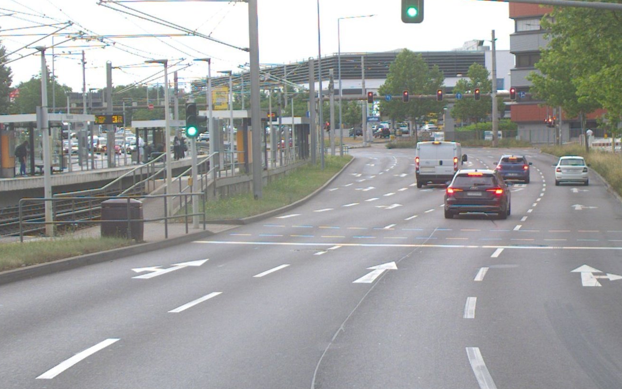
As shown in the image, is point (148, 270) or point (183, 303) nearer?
point (183, 303)

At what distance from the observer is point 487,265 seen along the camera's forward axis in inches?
1088

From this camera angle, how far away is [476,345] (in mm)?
15111

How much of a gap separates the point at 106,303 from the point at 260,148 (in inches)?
1898

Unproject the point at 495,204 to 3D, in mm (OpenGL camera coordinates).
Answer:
(5176, -285, -45694)

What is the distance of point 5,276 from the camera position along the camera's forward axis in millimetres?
21609

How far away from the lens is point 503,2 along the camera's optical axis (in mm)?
37230

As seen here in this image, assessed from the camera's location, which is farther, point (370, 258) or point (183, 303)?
point (370, 258)

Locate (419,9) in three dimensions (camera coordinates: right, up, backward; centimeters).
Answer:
(246, 416, -3696)

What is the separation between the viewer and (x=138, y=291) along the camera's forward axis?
2105 cm

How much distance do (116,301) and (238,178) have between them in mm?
39198

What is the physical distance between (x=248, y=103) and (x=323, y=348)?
4833 cm

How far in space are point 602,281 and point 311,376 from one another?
11.9m

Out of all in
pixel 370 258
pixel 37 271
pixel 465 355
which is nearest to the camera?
pixel 465 355

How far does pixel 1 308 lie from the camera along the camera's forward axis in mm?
18687

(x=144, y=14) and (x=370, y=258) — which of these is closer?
(x=370, y=258)

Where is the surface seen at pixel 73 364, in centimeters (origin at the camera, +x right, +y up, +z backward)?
(-193, -137, -1324)

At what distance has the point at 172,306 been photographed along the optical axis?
1888 cm

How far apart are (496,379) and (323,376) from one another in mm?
1338

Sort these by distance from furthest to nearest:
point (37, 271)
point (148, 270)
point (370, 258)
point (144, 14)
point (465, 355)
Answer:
point (144, 14)
point (370, 258)
point (148, 270)
point (37, 271)
point (465, 355)

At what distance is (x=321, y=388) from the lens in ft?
39.2

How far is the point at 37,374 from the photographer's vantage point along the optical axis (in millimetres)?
12629

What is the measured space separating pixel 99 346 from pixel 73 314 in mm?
3045
